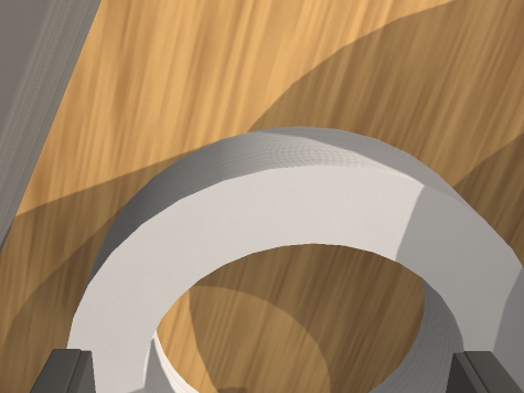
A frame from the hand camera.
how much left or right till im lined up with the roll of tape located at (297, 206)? Right by 0.006 metres.
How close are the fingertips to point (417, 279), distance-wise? 0.060 metres.
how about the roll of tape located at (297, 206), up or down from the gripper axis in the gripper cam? Up.
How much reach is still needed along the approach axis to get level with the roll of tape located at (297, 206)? 0.016 metres.
